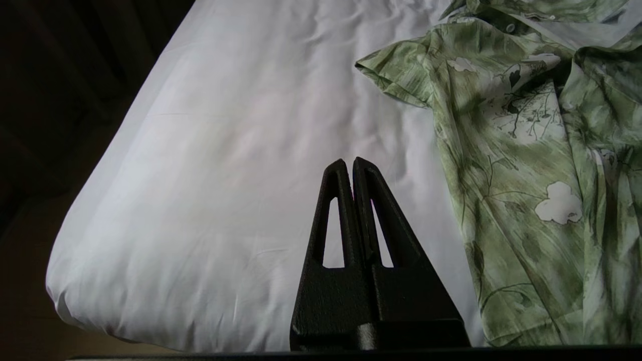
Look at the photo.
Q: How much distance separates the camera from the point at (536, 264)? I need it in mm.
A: 286 millimeters
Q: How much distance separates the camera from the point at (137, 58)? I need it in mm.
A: 1182 millimeters
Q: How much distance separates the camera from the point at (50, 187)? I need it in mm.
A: 911 millimeters
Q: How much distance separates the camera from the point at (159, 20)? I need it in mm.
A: 1276 millimeters
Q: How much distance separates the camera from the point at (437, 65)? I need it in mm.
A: 393 millimeters
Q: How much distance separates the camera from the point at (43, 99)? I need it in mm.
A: 892 millimeters
